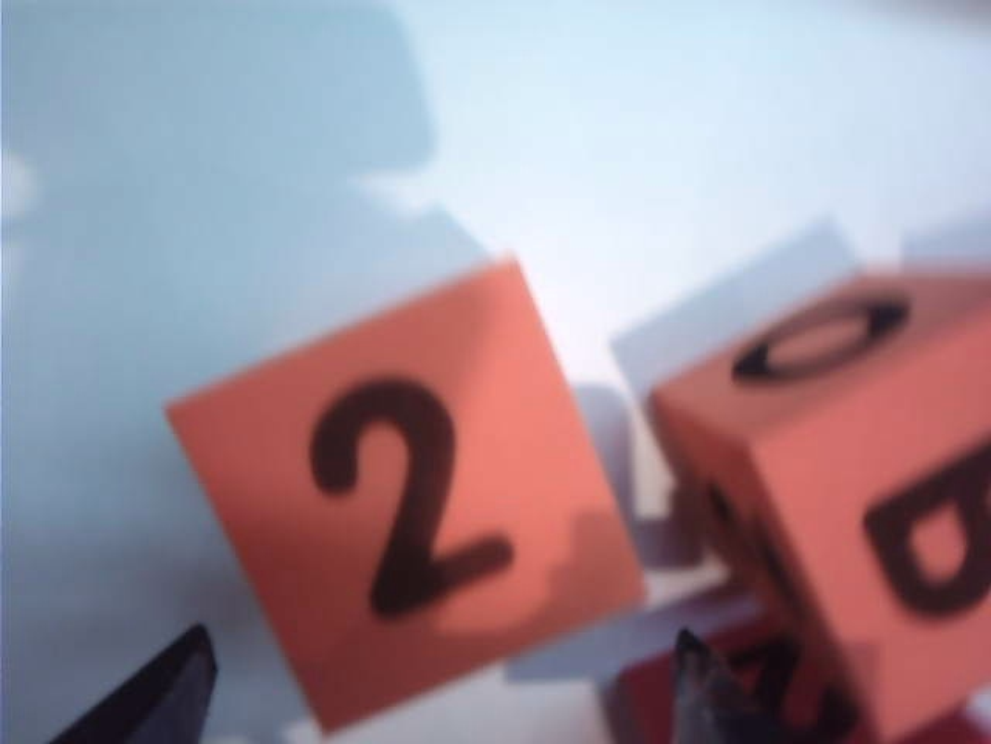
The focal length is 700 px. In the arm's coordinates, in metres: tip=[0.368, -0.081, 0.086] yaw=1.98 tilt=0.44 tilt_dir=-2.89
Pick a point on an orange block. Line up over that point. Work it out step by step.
Orange block: pixel (400, 473)
Going straight down, the gripper lands at: (440, 642)
Error right in the image ≈ -0.006 m
Error up in the image ≈ 0.024 m
Image right, in the arm's axes = (cos(yaw), sin(yaw)) = (cos(1.98), sin(1.98)) = (-0.398, 0.917)
Image up, in the arm's axes = (-sin(yaw), cos(yaw)) = (-0.917, -0.398)
Move = error right × image right + error up × image up = -0.006 × (-0.398, 0.917) + 0.024 × (-0.917, -0.398) = (-0.020, -0.015) m
Goal = tip + move = (0.368, -0.081) + (-0.020, -0.015) = (0.348, -0.096) m
Distance to move = √((-0.020)² + (-0.015)²) = 0.025 m
Lined up to begin with (within 0.02 m)? 0.025 ≥ 0.02, so no
